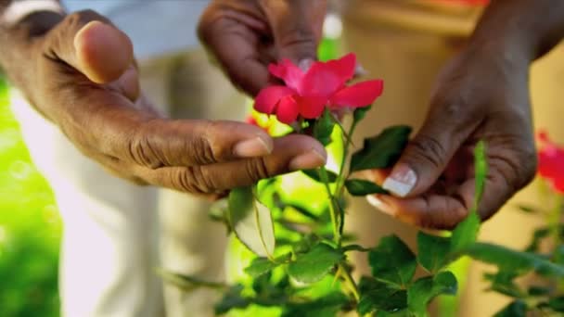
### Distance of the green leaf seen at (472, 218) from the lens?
The green leaf seen at (472, 218) has a depth from the camera of 52.7 centimeters.

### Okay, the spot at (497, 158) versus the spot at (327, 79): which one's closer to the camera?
Of the two, the spot at (497, 158) and the spot at (327, 79), the one nearest the camera is the spot at (327, 79).

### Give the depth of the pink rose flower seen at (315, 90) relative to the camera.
Measured from the camera, the pink rose flower seen at (315, 90) is 57.7 centimeters away.

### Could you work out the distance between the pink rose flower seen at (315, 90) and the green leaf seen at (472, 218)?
Going straight from the pink rose flower seen at (315, 90) to the green leaf seen at (472, 218) covers 10.2 centimeters.

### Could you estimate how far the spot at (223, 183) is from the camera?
The spot at (223, 183) lies at roughly 58.0 centimeters from the camera.

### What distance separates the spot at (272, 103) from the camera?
Measured from the camera, the spot at (272, 103) is 58.6 centimeters away.

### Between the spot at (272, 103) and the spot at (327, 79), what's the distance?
The segment joining the spot at (272, 103) and the spot at (327, 79) has a length of 2.9 centimeters.

